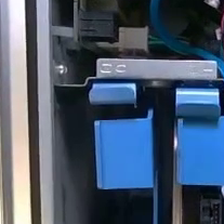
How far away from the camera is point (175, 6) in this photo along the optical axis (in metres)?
0.236

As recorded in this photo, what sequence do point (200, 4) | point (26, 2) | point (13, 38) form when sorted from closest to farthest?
1. point (26, 2)
2. point (200, 4)
3. point (13, 38)

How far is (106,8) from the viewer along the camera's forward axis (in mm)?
204

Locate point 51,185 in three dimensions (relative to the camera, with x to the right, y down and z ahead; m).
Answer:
(-0.021, 0.026, 0.153)

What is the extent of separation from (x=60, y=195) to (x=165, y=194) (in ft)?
0.147

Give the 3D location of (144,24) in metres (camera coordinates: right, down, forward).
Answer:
(0.018, -0.047, 0.238)

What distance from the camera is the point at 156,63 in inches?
6.24

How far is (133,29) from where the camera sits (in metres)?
0.210

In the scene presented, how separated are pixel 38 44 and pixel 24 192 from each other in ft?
0.653

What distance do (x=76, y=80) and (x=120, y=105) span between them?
25mm

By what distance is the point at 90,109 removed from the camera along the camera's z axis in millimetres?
162

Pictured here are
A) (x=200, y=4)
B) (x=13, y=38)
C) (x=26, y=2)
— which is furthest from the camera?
(x=13, y=38)

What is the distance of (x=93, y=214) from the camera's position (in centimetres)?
23.6

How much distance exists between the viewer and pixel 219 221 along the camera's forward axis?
163 millimetres

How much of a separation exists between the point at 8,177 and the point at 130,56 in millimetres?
162

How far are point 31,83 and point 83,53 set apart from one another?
40mm

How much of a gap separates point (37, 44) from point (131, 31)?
7.0 centimetres

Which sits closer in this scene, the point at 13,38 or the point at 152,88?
the point at 152,88

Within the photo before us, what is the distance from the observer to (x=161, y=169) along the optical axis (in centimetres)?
17.2

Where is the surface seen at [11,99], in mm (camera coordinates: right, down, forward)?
(-71, -9, 328)

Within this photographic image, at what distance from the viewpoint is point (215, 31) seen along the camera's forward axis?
0.214 m

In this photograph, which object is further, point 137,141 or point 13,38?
point 13,38

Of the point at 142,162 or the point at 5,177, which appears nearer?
the point at 142,162
